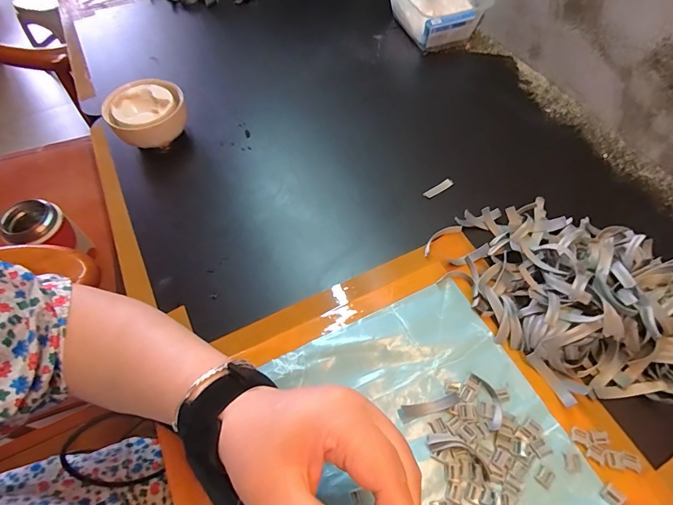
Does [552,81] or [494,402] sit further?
[552,81]

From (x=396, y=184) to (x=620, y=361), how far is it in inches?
10.57

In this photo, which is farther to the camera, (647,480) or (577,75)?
(577,75)

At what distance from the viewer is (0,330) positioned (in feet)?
0.85

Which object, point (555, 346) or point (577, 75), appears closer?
point (555, 346)

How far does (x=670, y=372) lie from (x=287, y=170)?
16.05 inches

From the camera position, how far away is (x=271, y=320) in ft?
1.18

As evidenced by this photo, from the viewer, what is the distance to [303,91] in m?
0.55

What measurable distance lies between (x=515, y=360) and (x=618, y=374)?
0.270 feet

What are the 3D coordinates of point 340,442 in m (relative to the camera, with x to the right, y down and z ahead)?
(0.002, 0.089, 0.180)

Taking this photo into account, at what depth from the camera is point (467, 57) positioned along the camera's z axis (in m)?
0.58

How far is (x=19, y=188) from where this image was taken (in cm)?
90.9

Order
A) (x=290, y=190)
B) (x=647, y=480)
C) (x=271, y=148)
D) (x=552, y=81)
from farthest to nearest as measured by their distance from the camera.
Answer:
(x=552, y=81) → (x=271, y=148) → (x=290, y=190) → (x=647, y=480)

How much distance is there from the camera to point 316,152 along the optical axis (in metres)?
0.46

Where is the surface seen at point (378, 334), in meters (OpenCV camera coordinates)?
(0.038, 0.074, 0.348)

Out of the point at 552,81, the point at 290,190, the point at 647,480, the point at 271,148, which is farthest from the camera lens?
the point at 552,81

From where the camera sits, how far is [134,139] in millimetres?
447

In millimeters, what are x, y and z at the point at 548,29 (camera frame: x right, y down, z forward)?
(281, -295, 510)

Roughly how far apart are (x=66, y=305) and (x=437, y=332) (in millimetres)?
304

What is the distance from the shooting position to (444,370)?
0.33 meters

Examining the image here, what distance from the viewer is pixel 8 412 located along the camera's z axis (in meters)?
0.25

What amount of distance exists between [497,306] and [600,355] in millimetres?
90

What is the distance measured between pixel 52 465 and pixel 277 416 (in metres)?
0.39
